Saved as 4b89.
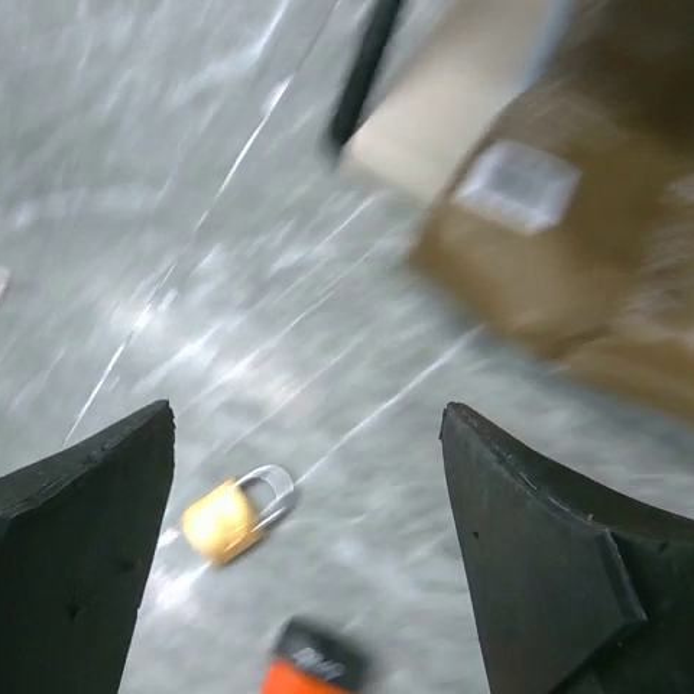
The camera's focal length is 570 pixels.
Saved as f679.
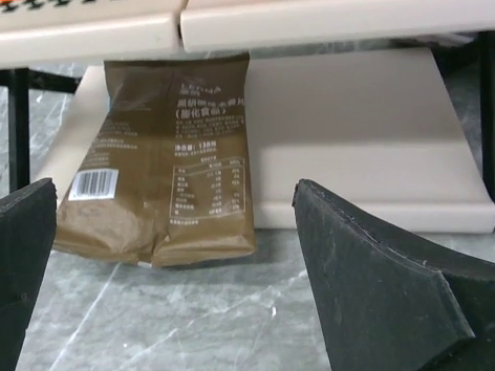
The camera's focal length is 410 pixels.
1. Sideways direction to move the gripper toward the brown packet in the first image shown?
right
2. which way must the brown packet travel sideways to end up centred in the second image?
right
